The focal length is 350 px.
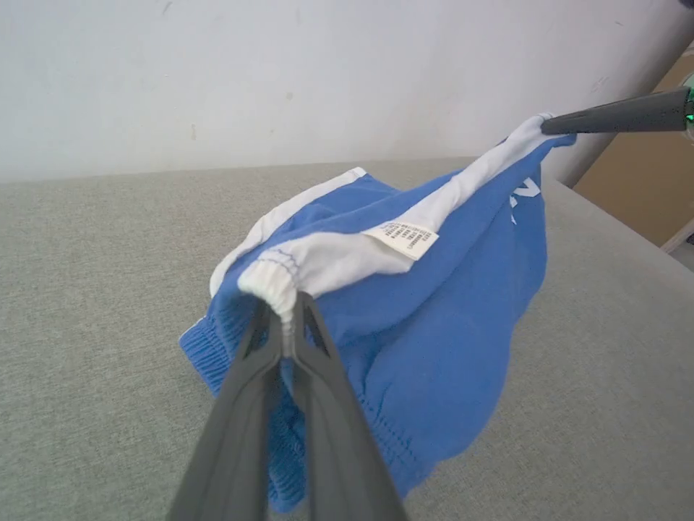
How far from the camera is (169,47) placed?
14.07 inches

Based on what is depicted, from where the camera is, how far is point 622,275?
0.423 metres

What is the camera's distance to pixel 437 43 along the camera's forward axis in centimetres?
53.6

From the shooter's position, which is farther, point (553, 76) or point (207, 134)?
point (553, 76)

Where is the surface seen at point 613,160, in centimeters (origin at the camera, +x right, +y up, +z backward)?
(67.0, 25.3, -97.8)

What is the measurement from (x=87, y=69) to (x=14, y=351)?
1.010ft

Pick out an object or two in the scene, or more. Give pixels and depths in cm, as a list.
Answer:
- white wall [129, 72]: 35.1 cm
- brown panel [642, 173]: 92.9 cm

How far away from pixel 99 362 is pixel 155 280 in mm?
65

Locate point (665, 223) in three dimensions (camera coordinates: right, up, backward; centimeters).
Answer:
(74.2, 8.6, -90.3)

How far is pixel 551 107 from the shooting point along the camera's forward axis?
0.789m

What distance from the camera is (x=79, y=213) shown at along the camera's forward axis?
0.830 ft

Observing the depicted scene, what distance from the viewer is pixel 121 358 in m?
0.172

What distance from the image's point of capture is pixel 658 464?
0.246 meters

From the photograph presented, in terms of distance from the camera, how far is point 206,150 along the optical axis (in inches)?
17.93

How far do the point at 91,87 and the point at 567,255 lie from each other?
1.756 ft

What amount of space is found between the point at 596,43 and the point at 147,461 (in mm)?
943

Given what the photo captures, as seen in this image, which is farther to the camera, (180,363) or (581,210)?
(581,210)

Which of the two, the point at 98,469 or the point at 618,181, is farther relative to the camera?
the point at 618,181
